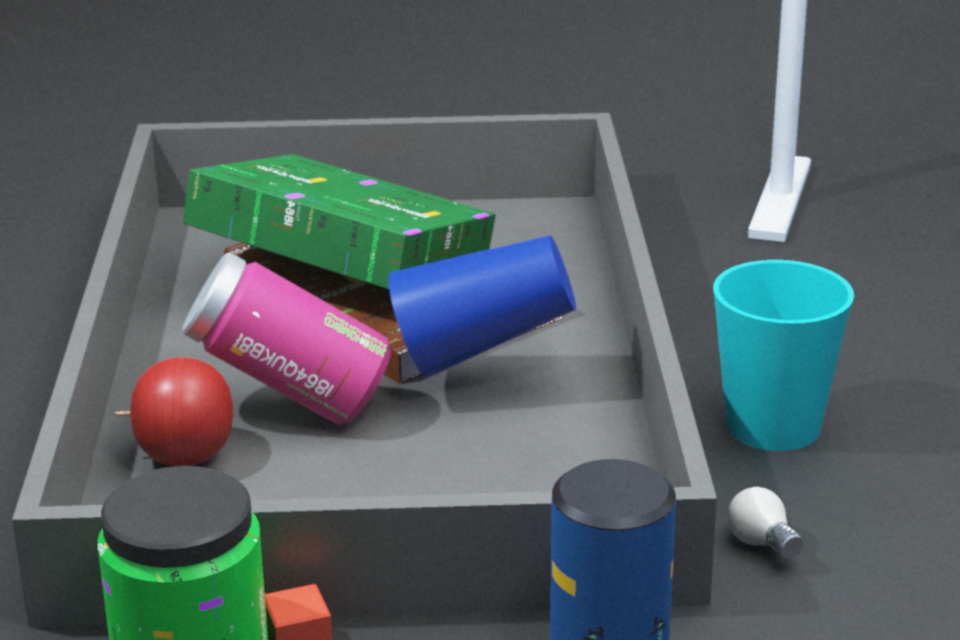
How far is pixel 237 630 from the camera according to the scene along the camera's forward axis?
3.305 ft

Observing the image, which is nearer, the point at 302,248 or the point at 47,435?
the point at 47,435

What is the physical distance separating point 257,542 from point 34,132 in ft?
2.893

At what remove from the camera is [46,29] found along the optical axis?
2047mm

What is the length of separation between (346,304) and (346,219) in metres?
0.081

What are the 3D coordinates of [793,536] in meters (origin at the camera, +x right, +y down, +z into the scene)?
(0.188, 0.130, 1.132)

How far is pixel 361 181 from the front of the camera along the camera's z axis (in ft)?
4.832

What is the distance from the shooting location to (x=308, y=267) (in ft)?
4.787

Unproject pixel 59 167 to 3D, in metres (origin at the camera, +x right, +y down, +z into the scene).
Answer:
(-0.380, -0.138, 1.708)

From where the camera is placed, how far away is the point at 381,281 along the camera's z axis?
52.92 inches

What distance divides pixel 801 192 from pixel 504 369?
1.335 feet

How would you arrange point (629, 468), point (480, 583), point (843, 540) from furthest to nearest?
point (843, 540) > point (480, 583) > point (629, 468)

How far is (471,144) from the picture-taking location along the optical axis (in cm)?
160.5

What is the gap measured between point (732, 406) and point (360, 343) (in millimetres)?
253

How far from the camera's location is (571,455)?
4.128ft

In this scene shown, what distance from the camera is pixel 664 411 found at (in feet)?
3.946

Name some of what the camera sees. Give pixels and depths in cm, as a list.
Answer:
- cup [478,301]: 127.2 cm
- jar [182,558]: 97.4 cm

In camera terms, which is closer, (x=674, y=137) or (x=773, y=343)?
(x=773, y=343)
